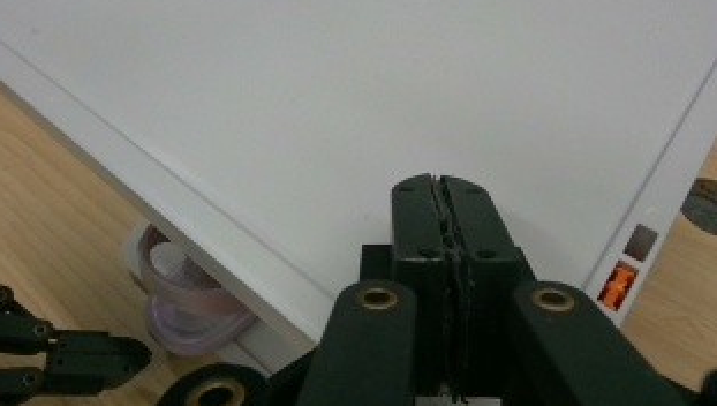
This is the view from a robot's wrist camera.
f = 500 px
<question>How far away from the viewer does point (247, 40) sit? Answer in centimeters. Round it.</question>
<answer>~17 centimeters.</answer>
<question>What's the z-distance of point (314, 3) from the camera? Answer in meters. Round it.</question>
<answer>~0.18 meters.</answer>
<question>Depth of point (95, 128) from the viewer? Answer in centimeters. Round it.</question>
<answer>~14 centimeters.</answer>
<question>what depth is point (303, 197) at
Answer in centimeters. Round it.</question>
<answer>~12 centimeters.</answer>
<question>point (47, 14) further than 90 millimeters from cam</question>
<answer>Yes.</answer>
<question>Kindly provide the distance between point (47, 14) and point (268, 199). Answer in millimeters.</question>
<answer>~119 millimeters.</answer>
